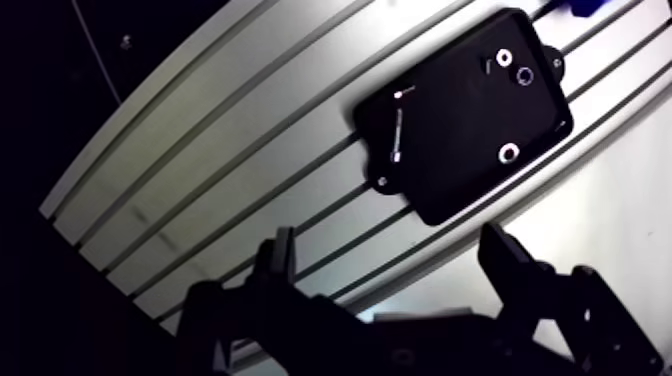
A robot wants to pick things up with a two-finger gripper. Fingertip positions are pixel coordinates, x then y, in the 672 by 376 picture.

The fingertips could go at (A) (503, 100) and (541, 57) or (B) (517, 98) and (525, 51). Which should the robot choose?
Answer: B

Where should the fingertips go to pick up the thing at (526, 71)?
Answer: [[515, 93], [525, 56]]

